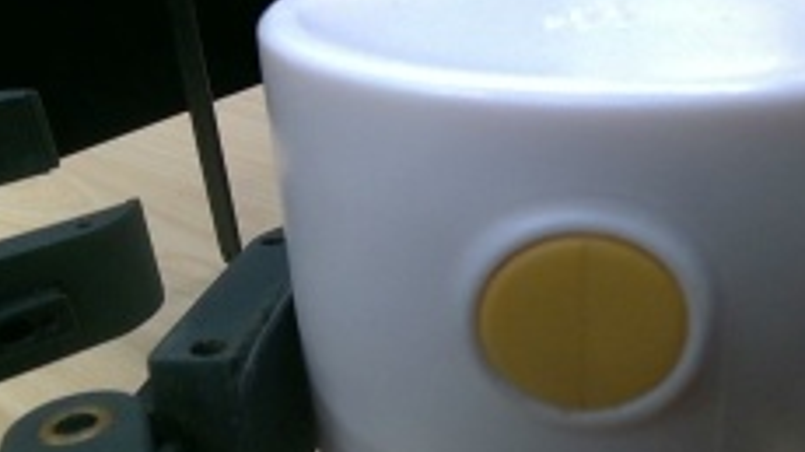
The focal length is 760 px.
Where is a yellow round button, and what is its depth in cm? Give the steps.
Pixel: (579, 320)
Endpoints: (481, 322), (687, 322)
Size in pixels = 687 - 481 = 206 px
Real size ~ 1.5 cm
Distance from the camera = focal length * real size / size in pixels = 760 * 1.5 / 206 = 5.5 cm
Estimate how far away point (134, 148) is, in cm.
44.8
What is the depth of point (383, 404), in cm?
6.6
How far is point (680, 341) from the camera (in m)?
0.057
